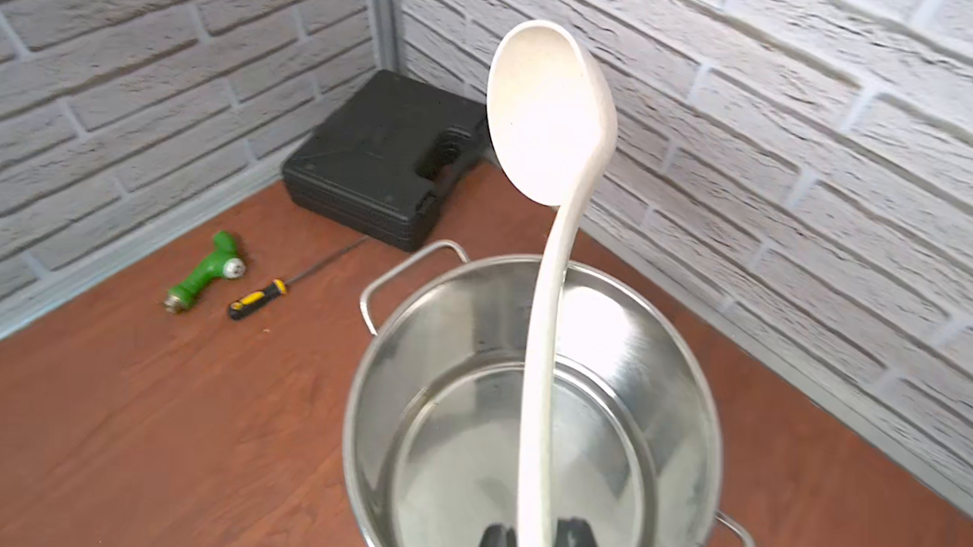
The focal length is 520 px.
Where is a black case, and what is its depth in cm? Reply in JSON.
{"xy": [375, 170], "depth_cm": 65.4}
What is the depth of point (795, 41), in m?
0.44
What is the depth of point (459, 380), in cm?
55.1
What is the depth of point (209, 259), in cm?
59.8
